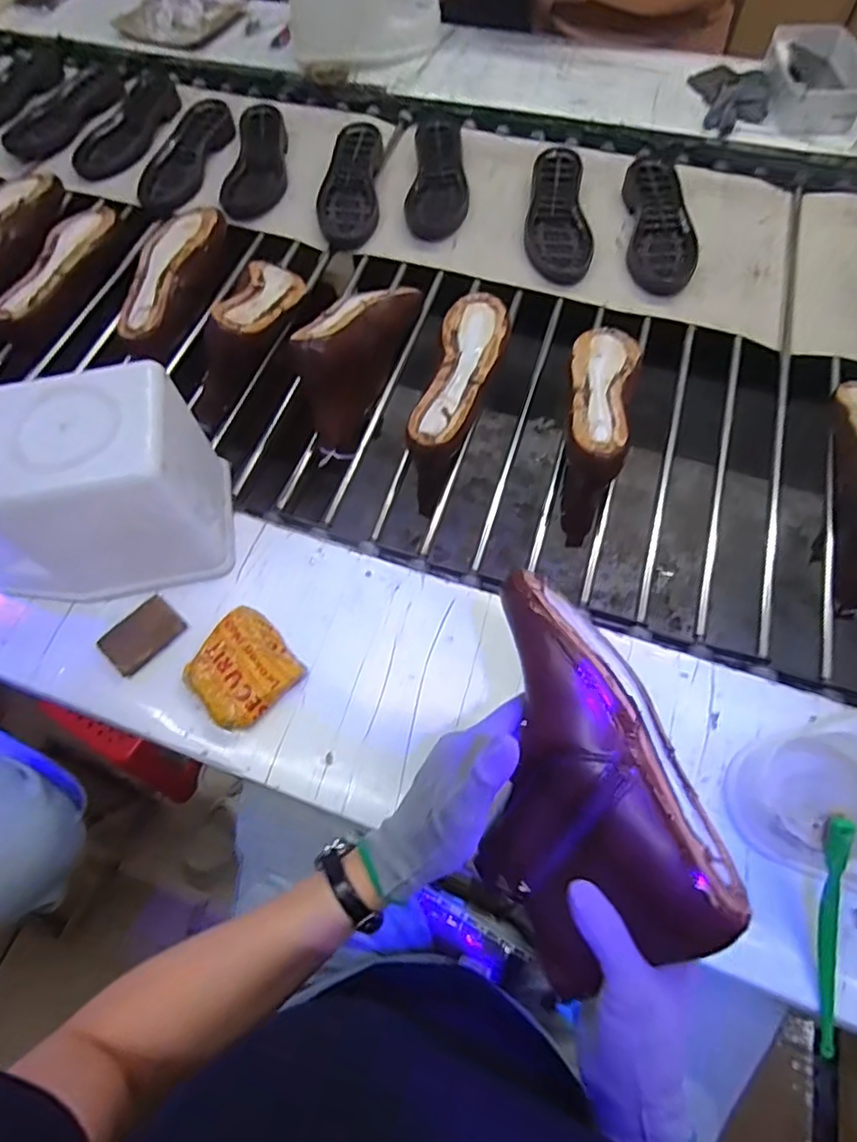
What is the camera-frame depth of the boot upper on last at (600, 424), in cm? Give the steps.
Edge pixels: (608, 327), (577, 547)
True span across the line of sight ≈ 26.0 cm
Span in the image = √((608 − 577)² + (547 − 327)²) = 222 px
Focal length ≈ 590 px
Depth = focal length × true span / span in the image = 590 × 26.0 / 222 = 69.1 cm
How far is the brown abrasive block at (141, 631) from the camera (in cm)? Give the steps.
Edge pixels: (109, 662), (173, 609)
True span across the line of sight ≈ 7.9 cm
Span in the image = √((173 − 109)² + (662 − 609)²) = 83 px
Depth = focal length × true span / span in the image = 590 × 7.9 / 83 = 56.2 cm
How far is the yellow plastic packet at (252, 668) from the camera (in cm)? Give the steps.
Edge pixels: (203, 707), (279, 633)
True span across the line of sight ≈ 9.6 cm
Span in the image = √((279 − 203)² + (707 − 633)²) = 106 px
Depth = focal length × true span / span in the image = 590 × 9.6 / 106 = 53.4 cm
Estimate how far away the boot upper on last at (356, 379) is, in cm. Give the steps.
Edge pixels: (403, 287), (325, 452)
True span across the line of sight ≈ 21.6 cm
Span in the image = √((403 − 325)² + (452 − 287)²) = 183 px
Depth = focal length × true span / span in the image = 590 × 21.6 / 183 = 69.6 cm
